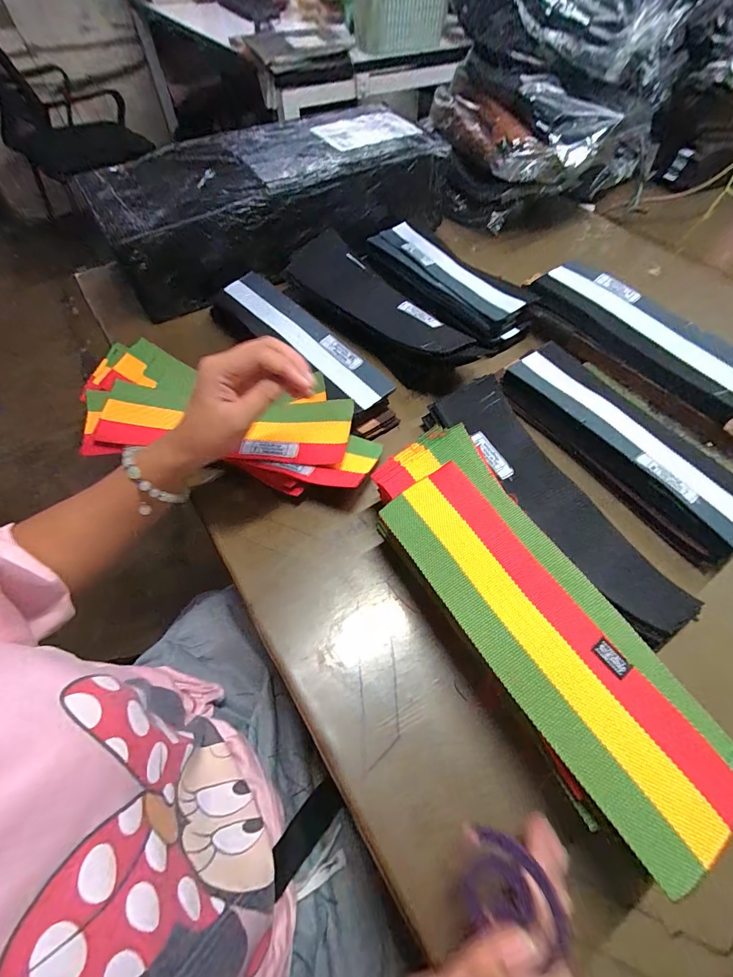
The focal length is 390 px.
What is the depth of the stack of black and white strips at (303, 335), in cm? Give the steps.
Edges: (224, 287), (386, 402)
Actual size: about 25.6 cm
Size in pixels = sqrt((386 - 224)^2 + (402 - 287)^2) = 199 px
Depth = focal length * actual size / size in pixels = 390 * 25.6 / 199 = 50.2 cm
